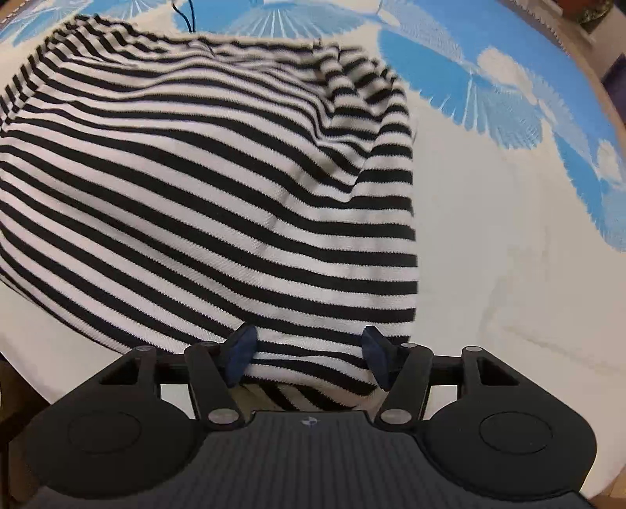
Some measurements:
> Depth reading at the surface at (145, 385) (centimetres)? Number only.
6.3
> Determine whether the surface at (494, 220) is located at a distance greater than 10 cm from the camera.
Yes.
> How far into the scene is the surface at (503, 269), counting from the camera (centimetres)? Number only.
22.1
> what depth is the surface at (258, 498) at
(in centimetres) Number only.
3.5
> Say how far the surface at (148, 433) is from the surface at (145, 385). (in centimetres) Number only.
2.1
